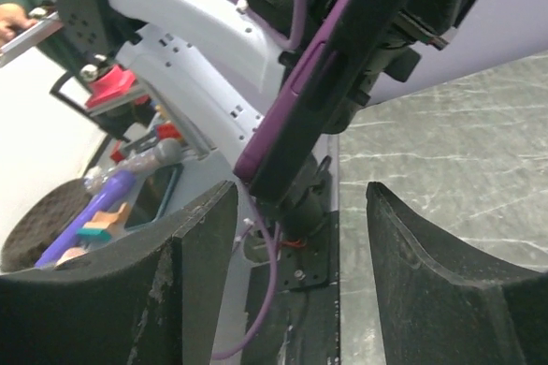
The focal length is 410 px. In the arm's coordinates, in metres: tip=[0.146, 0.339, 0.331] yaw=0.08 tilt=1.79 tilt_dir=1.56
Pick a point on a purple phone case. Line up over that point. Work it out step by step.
Purple phone case: at (281, 114)
Going straight down, the gripper lands at: (300, 189)
Offset right in the image ≈ 0.009 m (measured in the arm's xy plane; from this camera angle, the point appears left of the landing spot)
Offset up in the image ≈ -0.007 m (measured in the arm's xy plane; from this camera angle, the point appears above the landing spot)
Image right, in the arm's axes = (cos(yaw), sin(yaw)) = (cos(0.08), sin(0.08)) = (0.997, 0.080)
Image up, in the arm's axes = (-sin(yaw), cos(yaw)) = (-0.080, 0.997)
Move = offset right · image right + offset up · image up = 0.009 · (0.997, 0.080) + (-0.007) · (-0.080, 0.997) = (0.010, -0.006) m
Target = tip + move = (0.146, 0.339) + (0.010, -0.006) = (0.156, 0.333) m
Distance to move = √(0.010² + (-0.006)²) = 0.012 m
Lined up already (within 0.02 m)? 0.012 < 0.02, so yes
